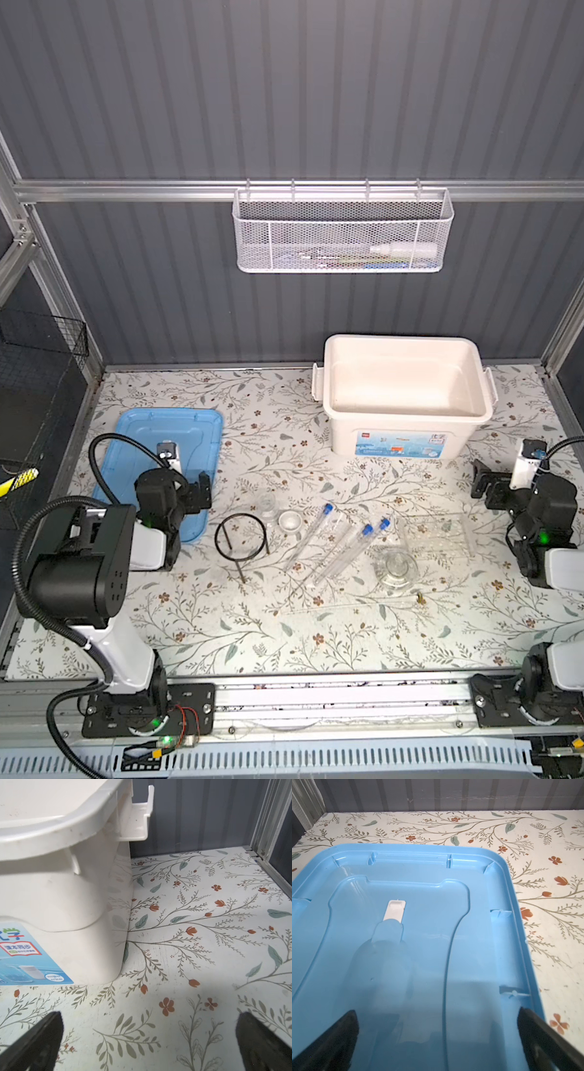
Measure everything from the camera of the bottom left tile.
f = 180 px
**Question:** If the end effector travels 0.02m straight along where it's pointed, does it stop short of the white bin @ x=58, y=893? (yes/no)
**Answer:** Yes.

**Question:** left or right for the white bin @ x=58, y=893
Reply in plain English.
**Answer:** Relative to the gripper, the white bin @ x=58, y=893 is on the left.

